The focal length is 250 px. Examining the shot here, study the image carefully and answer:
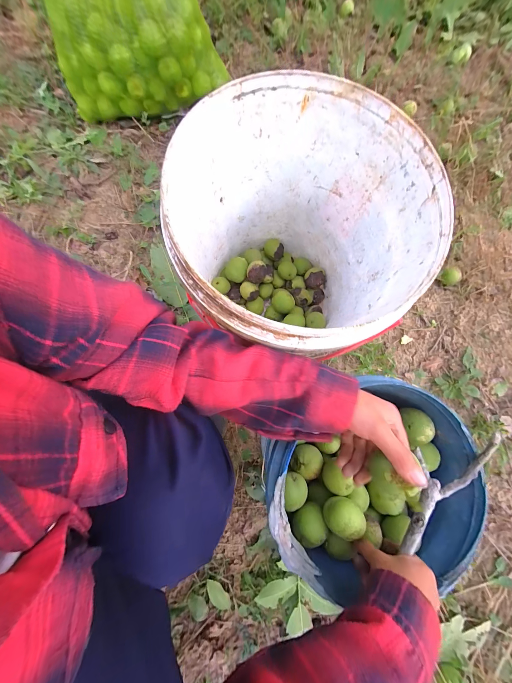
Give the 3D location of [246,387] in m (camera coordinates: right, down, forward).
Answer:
(-0.010, 0.045, 0.239)

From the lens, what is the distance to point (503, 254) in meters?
0.64

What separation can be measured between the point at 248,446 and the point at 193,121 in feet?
1.79

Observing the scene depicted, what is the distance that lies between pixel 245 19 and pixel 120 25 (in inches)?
22.17

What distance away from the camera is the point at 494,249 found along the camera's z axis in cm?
64.6

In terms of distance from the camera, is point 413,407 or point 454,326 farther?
point 454,326

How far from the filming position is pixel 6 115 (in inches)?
28.71

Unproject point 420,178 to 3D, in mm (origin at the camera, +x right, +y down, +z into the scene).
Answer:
(195, -194, 292)

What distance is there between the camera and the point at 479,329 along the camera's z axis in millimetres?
619

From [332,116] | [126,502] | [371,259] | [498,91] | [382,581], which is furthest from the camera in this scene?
[498,91]

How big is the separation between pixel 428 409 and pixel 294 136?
42.0 cm

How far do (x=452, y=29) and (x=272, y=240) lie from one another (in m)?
1.04

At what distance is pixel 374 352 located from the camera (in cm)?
56.8

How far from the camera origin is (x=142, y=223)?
66.5 cm

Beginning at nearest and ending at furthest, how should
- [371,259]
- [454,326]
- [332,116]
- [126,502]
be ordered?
[126,502], [332,116], [371,259], [454,326]

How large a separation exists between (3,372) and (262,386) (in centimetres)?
17.8

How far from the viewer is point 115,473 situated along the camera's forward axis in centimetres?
18.9

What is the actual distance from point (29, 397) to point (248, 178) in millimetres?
402

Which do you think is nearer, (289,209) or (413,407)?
(413,407)

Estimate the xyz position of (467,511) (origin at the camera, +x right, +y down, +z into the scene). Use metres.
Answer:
(0.267, 0.215, 0.310)

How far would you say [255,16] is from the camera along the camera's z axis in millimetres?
817

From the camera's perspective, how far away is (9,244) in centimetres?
13.0

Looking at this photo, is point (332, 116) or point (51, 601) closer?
point (51, 601)
